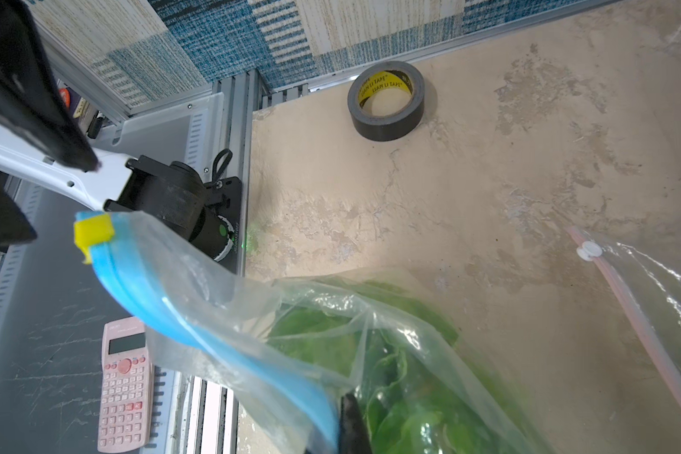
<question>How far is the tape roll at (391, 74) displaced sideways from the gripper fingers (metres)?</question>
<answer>Just about 0.075 m to the right.</answer>
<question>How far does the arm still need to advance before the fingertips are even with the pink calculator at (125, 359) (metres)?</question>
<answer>Looks like 0.226 m.</answer>
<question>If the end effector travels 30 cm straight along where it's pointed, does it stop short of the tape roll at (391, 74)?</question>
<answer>yes</answer>
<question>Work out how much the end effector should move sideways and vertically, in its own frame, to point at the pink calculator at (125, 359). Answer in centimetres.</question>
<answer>Move the gripper 28.6 cm to the left and 20.7 cm down.</answer>
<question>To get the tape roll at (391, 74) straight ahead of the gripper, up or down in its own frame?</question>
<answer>For pointing at the tape roll at (391, 74), the required vertical shift in the tool frame is up.</answer>
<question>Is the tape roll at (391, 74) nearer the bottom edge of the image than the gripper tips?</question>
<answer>No.</answer>
